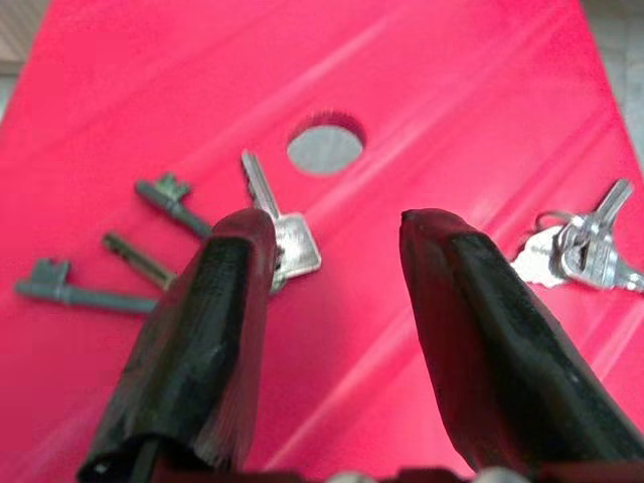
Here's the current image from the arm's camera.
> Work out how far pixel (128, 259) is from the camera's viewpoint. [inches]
5.2 inches
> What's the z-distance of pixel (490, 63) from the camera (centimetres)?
18.2 centimetres
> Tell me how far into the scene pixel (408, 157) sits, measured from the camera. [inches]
6.2 inches
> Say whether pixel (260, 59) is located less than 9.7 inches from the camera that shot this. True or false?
true
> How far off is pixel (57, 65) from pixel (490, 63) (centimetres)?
18.9 centimetres
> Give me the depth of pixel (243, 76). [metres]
0.172 metres
